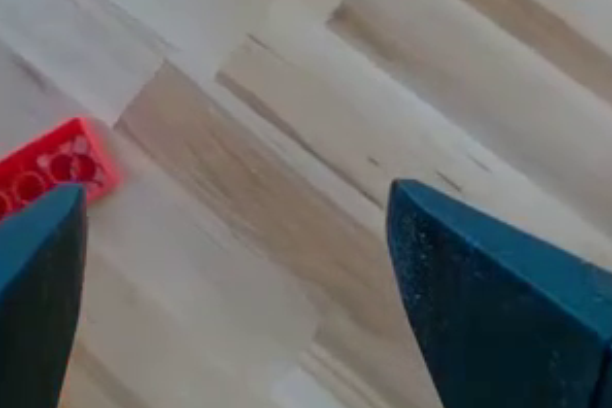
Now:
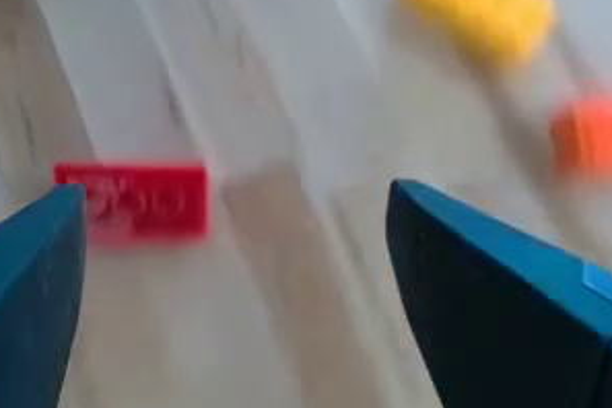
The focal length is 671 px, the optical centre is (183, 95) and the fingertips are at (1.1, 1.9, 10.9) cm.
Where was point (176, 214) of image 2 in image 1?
[76, 175]
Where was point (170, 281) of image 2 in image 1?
[113, 234]
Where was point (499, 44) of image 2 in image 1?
out of view
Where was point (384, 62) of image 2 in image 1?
out of view
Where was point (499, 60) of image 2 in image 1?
out of view
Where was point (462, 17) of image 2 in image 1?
out of view
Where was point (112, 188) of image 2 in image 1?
[11, 183]
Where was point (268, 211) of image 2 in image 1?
[168, 120]
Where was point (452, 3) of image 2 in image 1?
out of view
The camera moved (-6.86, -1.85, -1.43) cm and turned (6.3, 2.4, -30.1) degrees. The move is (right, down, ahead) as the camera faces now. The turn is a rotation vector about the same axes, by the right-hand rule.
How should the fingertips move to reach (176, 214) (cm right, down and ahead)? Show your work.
Match in image 1: (76, 175)
Lens distortion: small
Corrected for the turn = (76, 175) rotated by (-6.3, -2.4, 30.1) degrees = (1, 175)
Shift in x = 1 - 176 = -175 px
Pixels from centre = 1 - 183 = -182 px
Depth = (focal length · move right - pixels from centre · move ahead) / shift = (671 · (-6.86) - (-182) · (-1.43)) / (-175) = (-4603.06 - 260.26) / (-175) = -4863.32 / (-175) = 27.8 cm
Right of the camera = (x - centre x) · depth / focal length = (176 - 183) · 27.8 / 671 = -0.3 cm
Down from the camera = (y - centre y) · depth / focal length = (214 - 95) · 27.8 / 671 = 4.9 cm
From the fingertips = (right, down, depth) - fingertips = (-0.3, 4.9, 27.8) - (1.1, 1.9, 10.9) = (-1.4, 3.0, 16.9) cm
Would the fingertips close on that exact spot? no
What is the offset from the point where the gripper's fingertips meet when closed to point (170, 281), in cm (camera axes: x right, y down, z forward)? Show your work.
Match in image 1: (113, 234)
Lens distortion: small
Corrected for the turn = (113, 234) rotated by (-6.3, -2.4, 30.1) degrees = (2, 247)
Shift in x = 2 - 170 = -168 px
Pixels from centre = 2 - 183 = -181 px
Depth = (focal length · move right - pixels from centre · move ahead) / shift = (671 · (-6.86) - (-181) · (-1.43)) / (-168) = (-4603.06 - 258.83) / (-168) = -4861.89 / (-168) = 28.9 cm
Right of the camera = (x - centre x) · depth / focal length = (170 - 183) · 28.9 / 671 = -0.6 cm
Down from the camera = (y - centre y) · depth / focal length = (281 - 95) · 28.9 / 671 = 8.0 cm
From the fingertips = (right, down, depth) - fingertips = (-0.6, 8.0, 28.9) - (1.1, 1.9, 10.9) = (-1.7, 6.1, 18.0) cm
Would the fingertips close on that exact spot? no
